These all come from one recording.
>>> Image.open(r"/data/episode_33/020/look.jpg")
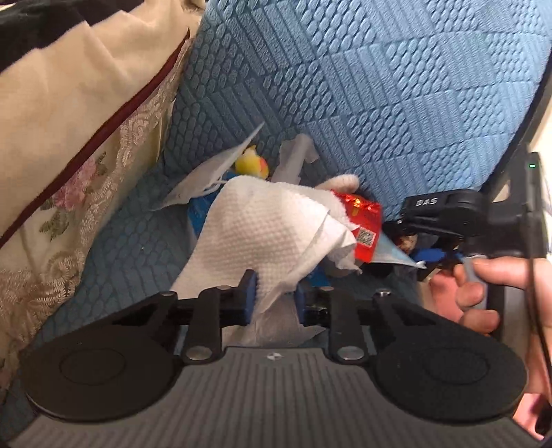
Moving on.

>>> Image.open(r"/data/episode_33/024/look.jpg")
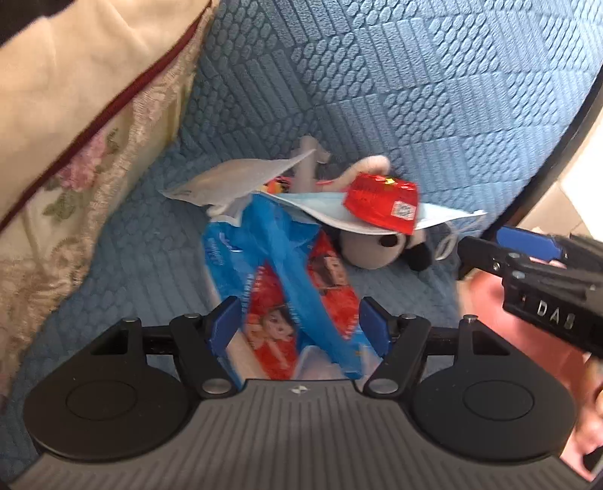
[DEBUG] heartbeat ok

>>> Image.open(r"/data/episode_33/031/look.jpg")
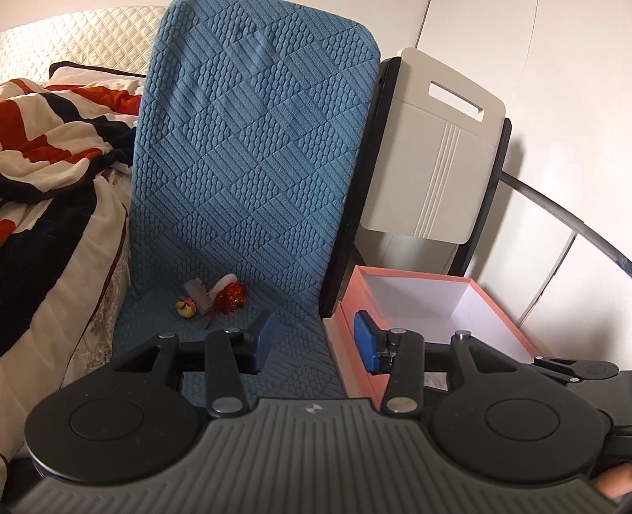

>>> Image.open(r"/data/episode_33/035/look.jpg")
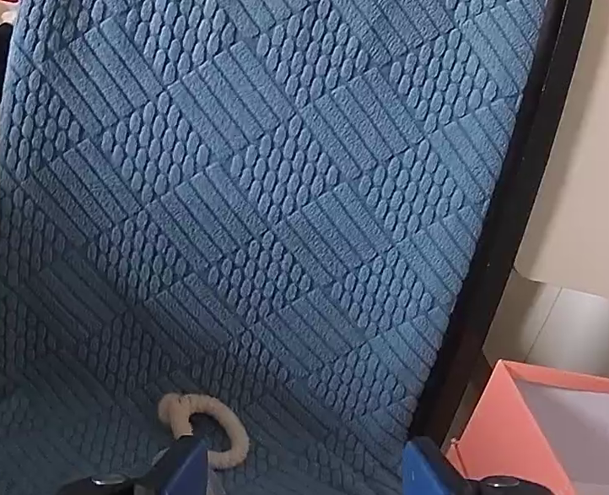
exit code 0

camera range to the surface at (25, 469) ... 15 inches
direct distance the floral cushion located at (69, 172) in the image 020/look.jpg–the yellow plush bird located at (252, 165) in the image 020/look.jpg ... 6 inches
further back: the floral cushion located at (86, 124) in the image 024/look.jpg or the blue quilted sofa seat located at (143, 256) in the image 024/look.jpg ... The blue quilted sofa seat
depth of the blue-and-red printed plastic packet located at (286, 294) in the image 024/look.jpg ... 6 inches
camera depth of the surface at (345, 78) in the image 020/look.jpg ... 8 inches
